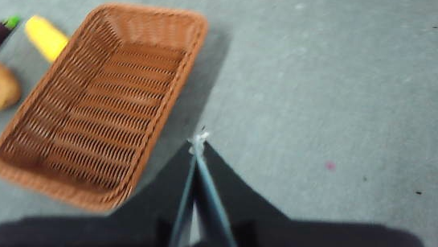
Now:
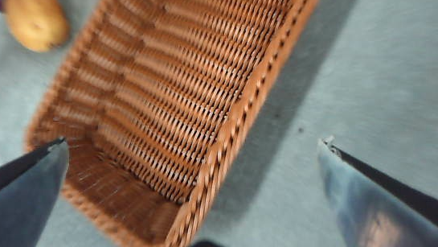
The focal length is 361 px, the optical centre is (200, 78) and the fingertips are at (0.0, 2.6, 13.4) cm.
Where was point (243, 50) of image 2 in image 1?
[156, 85]
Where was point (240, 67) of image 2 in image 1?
[155, 95]
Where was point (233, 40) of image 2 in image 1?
[150, 81]
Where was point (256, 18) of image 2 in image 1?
[165, 65]
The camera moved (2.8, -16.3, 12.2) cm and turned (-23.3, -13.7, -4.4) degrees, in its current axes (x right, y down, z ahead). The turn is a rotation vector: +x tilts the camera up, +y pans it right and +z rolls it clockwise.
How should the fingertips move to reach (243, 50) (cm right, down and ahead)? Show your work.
In image 1: (156, 85)
Lens distortion: small
With the camera's turn undone = (156, 85) rotated by (23.3, 13.7, 4.4) degrees = (250, -70)
Disparity in y = -70 - 50 = -120 px
Pixels from centre = -70 - 78 = -148 px
Depth = (focal length * move down - pixels from centre * move ahead) / disparity = (361 * (-16.3) - (-148) * 12.2) / (-120) = (-5884.3 - (-1805.6)) / (-120) = -4078.7 / (-120) = 34.0 cm
Right of the camera = (x - centre x) * depth / focal length = (243 - 200) * 34.0 / 361 = 4.0 cm
Down from the camera = (y - centre y) * depth / focal length = (50 - 78) * 34.0 / 361 = -2.6 cm
Offset = (right, down, depth) - fingertips = (4.0, -2.6, 34.0) - (0.0, 2.6, 13.4) = (4.0, -5.2, 20.6) cm
Is that point where the fingertips would close? no
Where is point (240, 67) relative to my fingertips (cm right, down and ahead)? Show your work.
In image 1: (155, 95)
Lens distortion: small
With the camera's turn undone = (155, 95) rotated by (23.3, 13.7, 4.4) degrees = (248, -59)
Disparity in y = -59 - 67 = -126 px
Pixels from centre = -59 - 78 = -137 px
Depth = (focal length * move down - pixels from centre * move ahead) / disparity = (361 * (-16.3) - (-137) * 12.2) / (-126) = (-5884.3 - (-1671.4)) / (-126) = -4212.9 / (-126) = 33.4 cm
Right of the camera = (x - centre x) * depth / focal length = (240 - 200) * 33.4 / 361 = 3.7 cm
Down from the camera = (y - centre y) * depth / focal length = (67 - 78) * 33.4 / 361 = -1.0 cm
Offset = (right, down, depth) - fingertips = (3.7, -1.0, 33.4) - (0.0, 2.6, 13.4) = (3.7, -3.6, 20.0) cm
Is that point where the fingertips would close? no
